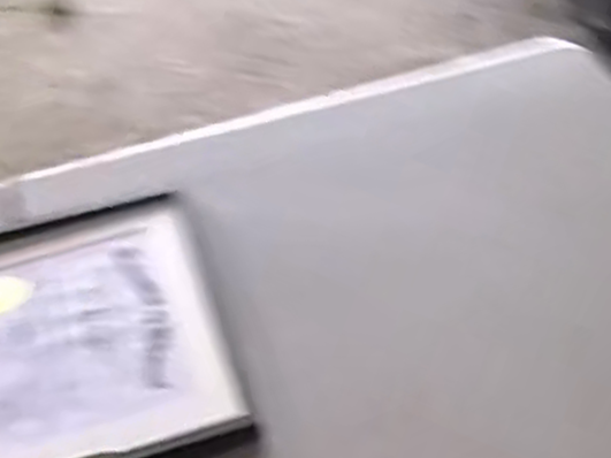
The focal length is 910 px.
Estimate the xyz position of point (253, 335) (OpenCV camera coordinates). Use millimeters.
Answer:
(-53, 111, 946)

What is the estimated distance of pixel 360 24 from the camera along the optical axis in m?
2.91

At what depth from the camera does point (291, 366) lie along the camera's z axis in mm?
917

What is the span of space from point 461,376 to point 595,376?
13.7 cm

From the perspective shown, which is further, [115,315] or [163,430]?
[115,315]

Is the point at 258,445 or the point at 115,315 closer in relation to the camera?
the point at 258,445

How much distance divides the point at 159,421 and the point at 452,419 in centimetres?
28.2

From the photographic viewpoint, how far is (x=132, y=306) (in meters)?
0.99

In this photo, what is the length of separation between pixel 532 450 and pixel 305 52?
2.16 meters

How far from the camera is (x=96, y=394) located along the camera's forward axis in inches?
35.50

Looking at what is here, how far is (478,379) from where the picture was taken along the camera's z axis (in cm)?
87.5

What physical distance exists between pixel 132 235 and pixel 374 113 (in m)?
0.39

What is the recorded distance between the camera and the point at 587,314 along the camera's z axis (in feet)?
2.94

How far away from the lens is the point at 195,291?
0.99m

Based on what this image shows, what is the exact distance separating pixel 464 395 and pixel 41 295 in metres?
0.47

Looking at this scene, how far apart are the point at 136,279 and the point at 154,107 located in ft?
5.96

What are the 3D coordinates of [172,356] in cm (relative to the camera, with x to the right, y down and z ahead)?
(-13.3, 13.0, 93.1)

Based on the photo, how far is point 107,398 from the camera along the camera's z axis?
0.90m

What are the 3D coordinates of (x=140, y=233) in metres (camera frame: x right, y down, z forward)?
(-0.187, 0.007, 1.074)

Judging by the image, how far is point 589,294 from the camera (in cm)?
90.3
